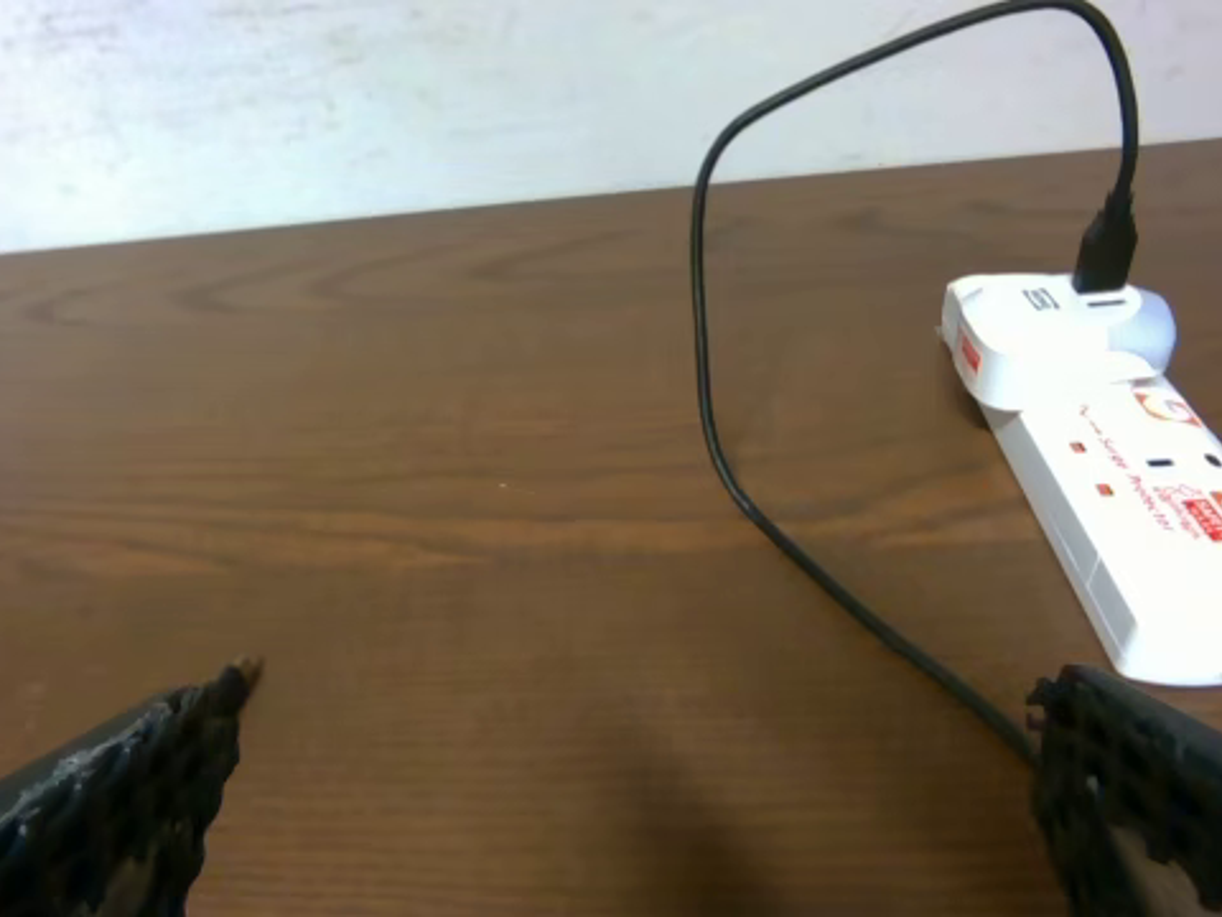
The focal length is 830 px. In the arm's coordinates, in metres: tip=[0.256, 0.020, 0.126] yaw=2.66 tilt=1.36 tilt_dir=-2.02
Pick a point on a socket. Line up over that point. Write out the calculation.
Socket: at (1151, 497)
Going straight down, the gripper lands: below the picture
Offset right in the picture ≈ 0.157 m
Offset up in the picture ≈ 0.144 m
Picture right, in the arm's axes = (cos(yaw), sin(yaw)) = (cos(2.66), sin(2.66)) = (-0.886, 0.463)
Picture up, in the arm's axes = (-sin(yaw), cos(yaw)) = (-0.463, -0.886)
Move = offset right × picture right + offset up × picture up = 0.157 × (-0.886, 0.463) + 0.144 × (-0.463, -0.886) = (-0.206, -0.055) m
Target = tip + move = (0.256, 0.020) + (-0.206, -0.055) = (0.050, -0.035) m
Distance to move = √((-0.206)² + (-0.055)²) = 0.213 m
Lined up before the move (within 0.02 m)? 0.213 ≥ 0.02, so no
